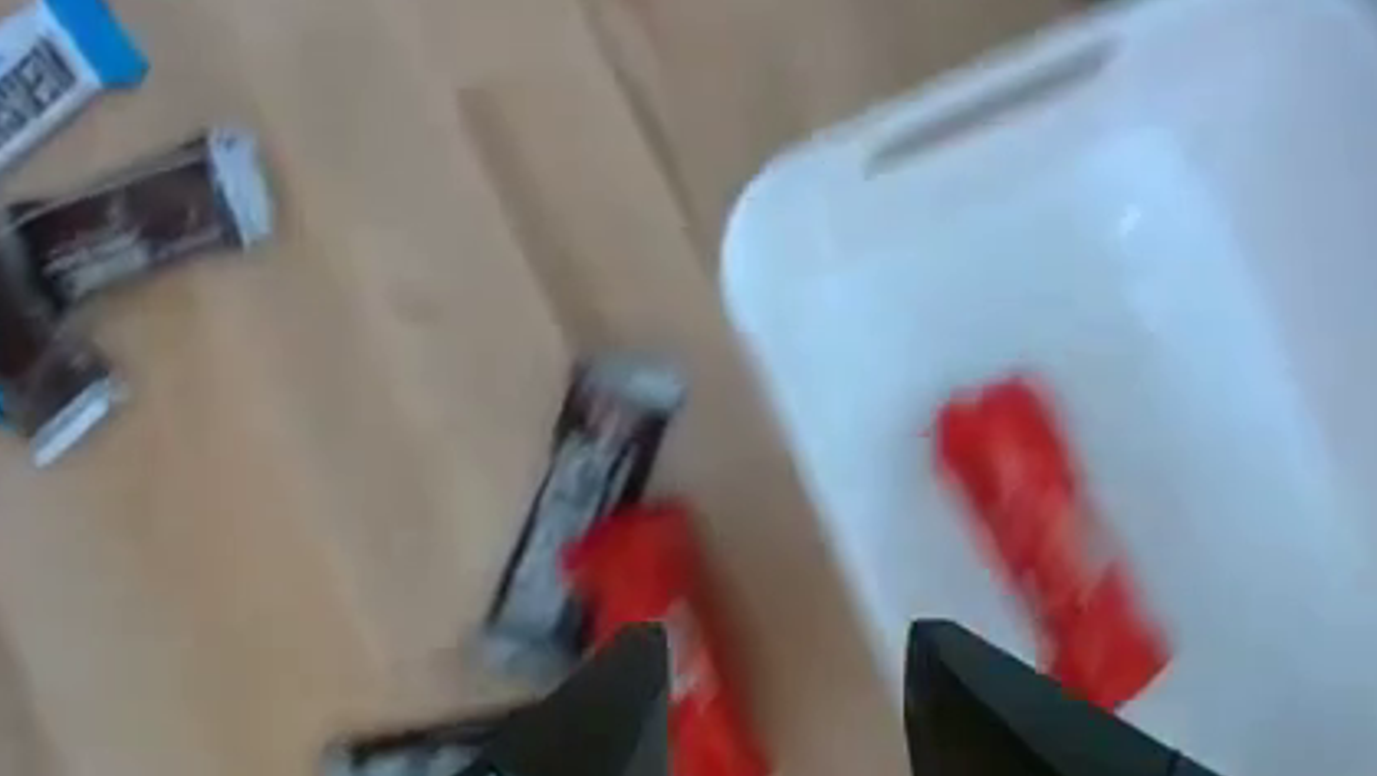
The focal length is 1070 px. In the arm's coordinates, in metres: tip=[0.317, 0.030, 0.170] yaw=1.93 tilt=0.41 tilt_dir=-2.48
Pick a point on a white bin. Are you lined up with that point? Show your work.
White bin: pixel (1155, 212)
Going straight down, the gripper lands at: (836, 584)
Error right in the image ≈ 0.083 m
Error up in the image ≈ 0.097 m
Image right, in the arm's axes = (cos(yaw), sin(yaw)) = (cos(1.93), sin(1.93)) = (-0.352, 0.936)
Image up, in the arm's axes = (-sin(yaw), cos(yaw)) = (-0.936, -0.352)
Move = error right * image right + error up * image up = 0.083 * (-0.352, 0.936) + 0.097 * (-0.936, -0.352) = (-0.120, 0.044) m
New position = tip + move = (0.317, 0.030) + (-0.120, 0.044) = (0.197, 0.074) m
Distance to move = sqrt((-0.120)^2 + 0.044^2) = 0.128 m
Lined up (within 0.02 m)? 0.128 >= 0.02, so no
